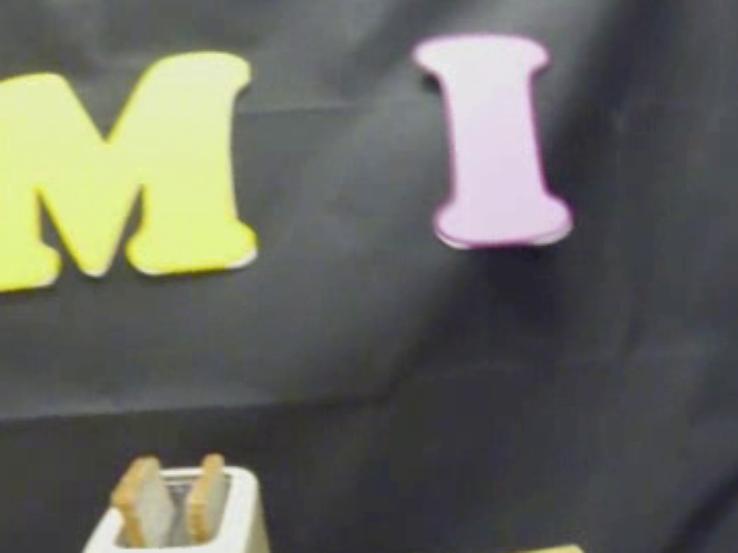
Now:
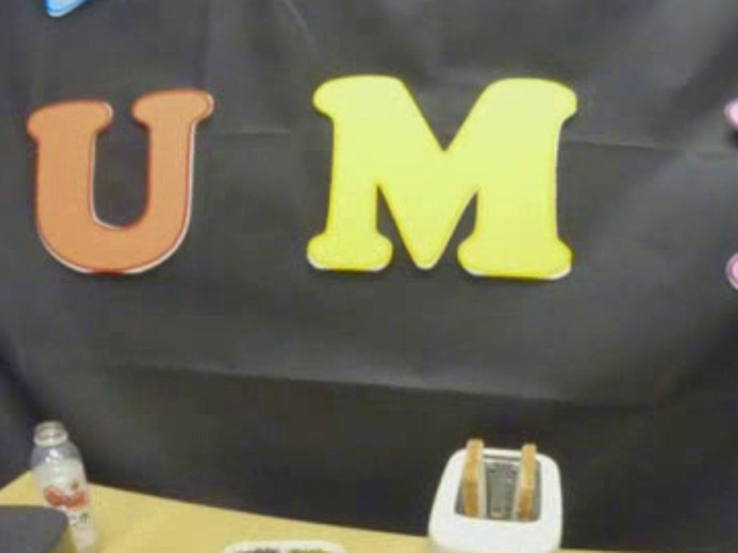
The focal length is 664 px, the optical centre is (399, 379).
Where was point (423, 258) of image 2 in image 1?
[92, 264]
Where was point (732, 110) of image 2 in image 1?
[421, 53]
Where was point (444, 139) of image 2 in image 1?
[105, 129]
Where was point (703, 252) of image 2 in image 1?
[406, 211]
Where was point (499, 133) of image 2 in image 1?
[164, 114]
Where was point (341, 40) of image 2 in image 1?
[3, 42]
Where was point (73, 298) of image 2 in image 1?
out of view
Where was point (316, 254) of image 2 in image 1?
out of view
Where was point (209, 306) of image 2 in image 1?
out of view
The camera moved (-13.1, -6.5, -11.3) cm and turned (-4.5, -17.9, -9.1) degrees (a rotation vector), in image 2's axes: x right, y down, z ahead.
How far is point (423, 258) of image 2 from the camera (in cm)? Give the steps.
Same point in image 1: (92, 264)
Lens distortion: too large to triangulate
Depth by eye ≈ 88.4 cm
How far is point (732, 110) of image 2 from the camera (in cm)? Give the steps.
Same point in image 1: (421, 53)
Lens distortion: too large to triangulate
Depth by eye ≈ 74.4 cm
